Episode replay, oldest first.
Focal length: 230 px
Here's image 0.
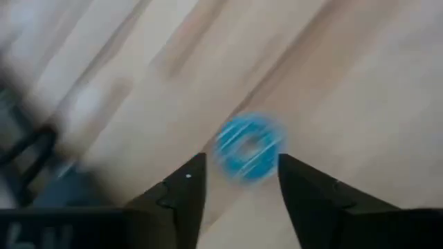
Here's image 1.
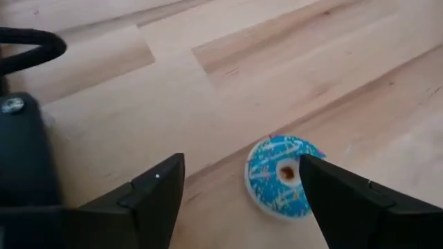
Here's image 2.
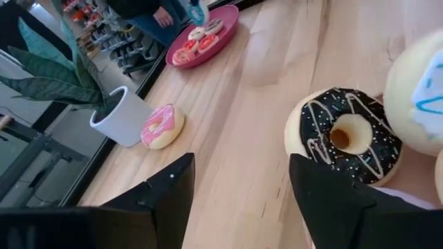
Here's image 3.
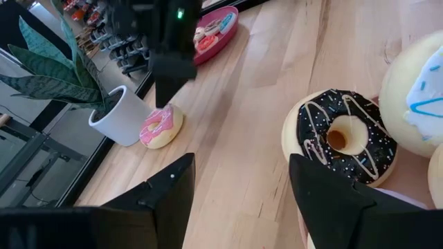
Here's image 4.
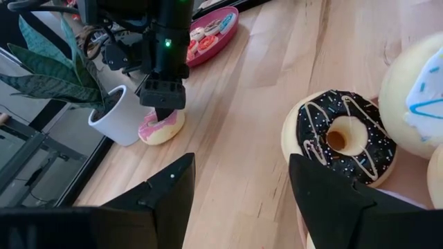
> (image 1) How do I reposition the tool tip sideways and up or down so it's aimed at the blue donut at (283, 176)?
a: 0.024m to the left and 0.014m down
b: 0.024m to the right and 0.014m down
b
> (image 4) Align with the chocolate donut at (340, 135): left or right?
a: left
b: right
b
